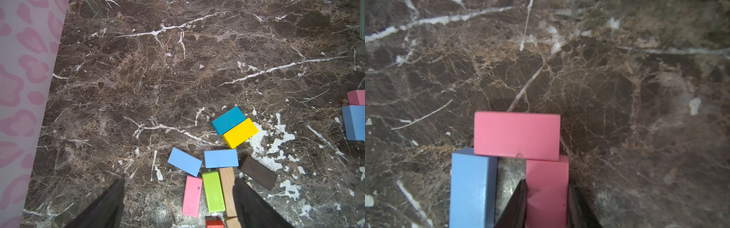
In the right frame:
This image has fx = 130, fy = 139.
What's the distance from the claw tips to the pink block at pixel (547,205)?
1.2 cm
